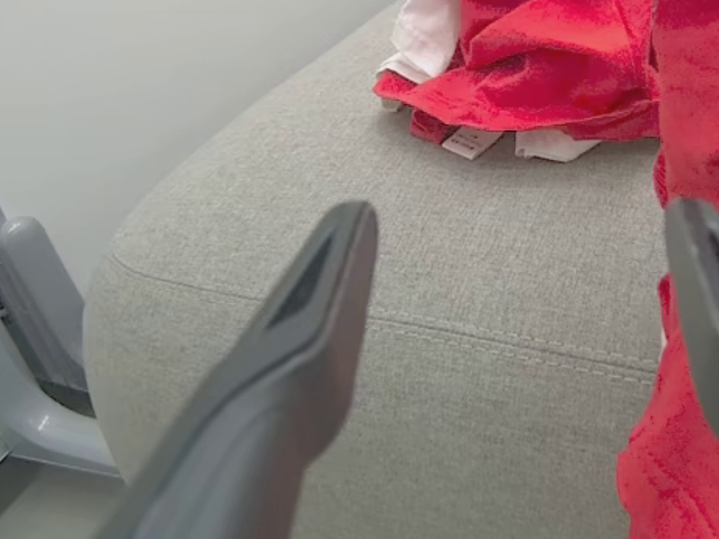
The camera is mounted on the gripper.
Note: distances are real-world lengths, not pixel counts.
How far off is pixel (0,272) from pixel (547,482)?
~57.3 cm
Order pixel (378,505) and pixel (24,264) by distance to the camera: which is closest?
Looks like pixel (378,505).
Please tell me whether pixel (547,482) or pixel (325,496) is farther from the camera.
I think pixel (325,496).
